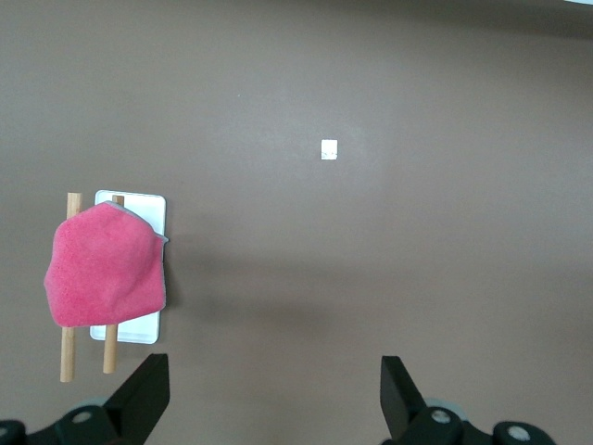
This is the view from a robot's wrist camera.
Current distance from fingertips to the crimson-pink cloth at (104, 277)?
roughly 0.36 metres
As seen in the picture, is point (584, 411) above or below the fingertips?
below
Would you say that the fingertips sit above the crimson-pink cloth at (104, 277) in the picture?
no
